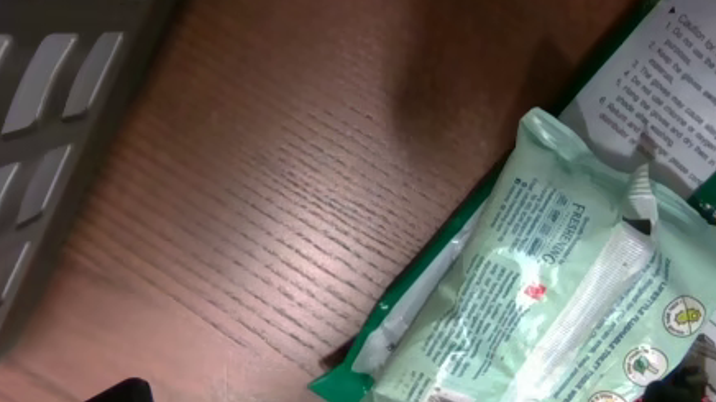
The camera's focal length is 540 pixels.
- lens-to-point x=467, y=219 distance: 7 inches.
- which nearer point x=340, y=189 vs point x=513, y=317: Point x=513, y=317.
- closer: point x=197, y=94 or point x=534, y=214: Point x=534, y=214.
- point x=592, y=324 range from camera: 6 inches.
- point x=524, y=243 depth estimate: 6 inches.
